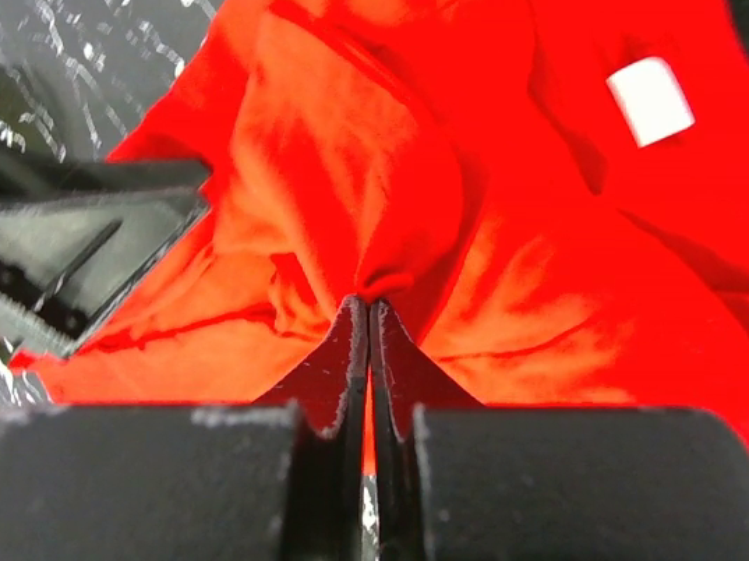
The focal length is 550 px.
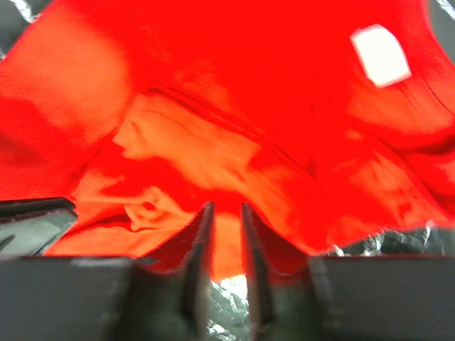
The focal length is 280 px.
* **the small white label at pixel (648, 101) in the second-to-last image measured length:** 1.0 inches.
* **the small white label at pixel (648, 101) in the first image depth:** 6.8 inches.
